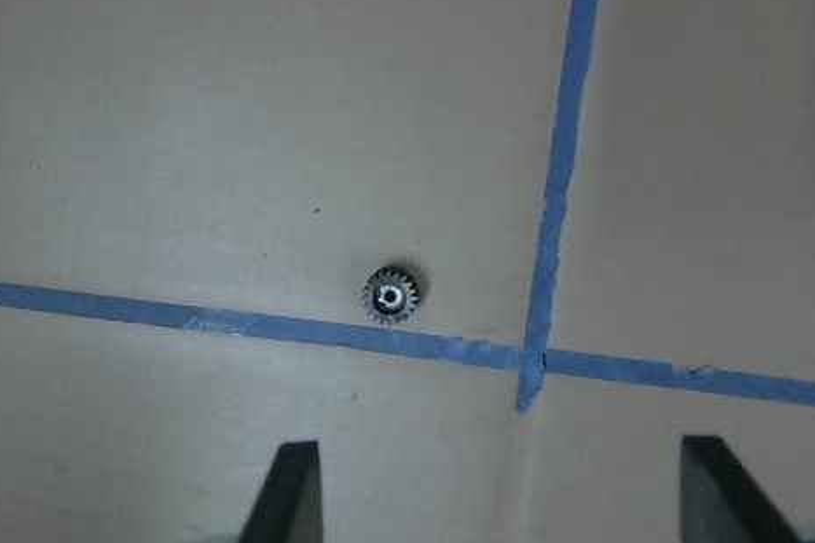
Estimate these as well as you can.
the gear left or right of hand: Left.
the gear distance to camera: 0.324 meters.
